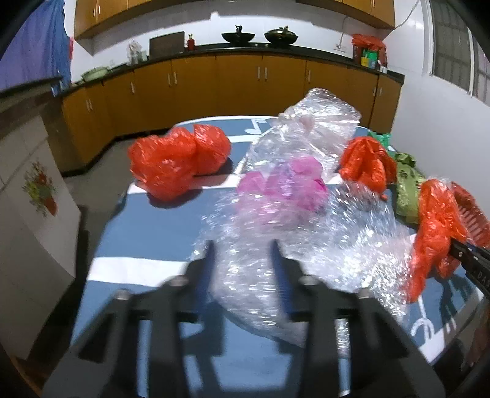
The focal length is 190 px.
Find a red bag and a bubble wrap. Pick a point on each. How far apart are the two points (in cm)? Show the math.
Red bag: pixel (213, 143), depth ≈ 21.6 cm
Bubble wrap: pixel (352, 243), depth ≈ 15.3 cm
Offset in the image plane ≈ 17.7 cm
Depth offset = 21.6 − 15.3 = 6.3 cm
Distance = √(offset in the image plane² + depth offset²) = √(17.7² + 6.3²) = 18.8 cm
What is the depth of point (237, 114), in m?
1.551
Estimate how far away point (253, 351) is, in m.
0.102
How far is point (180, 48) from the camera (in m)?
1.435
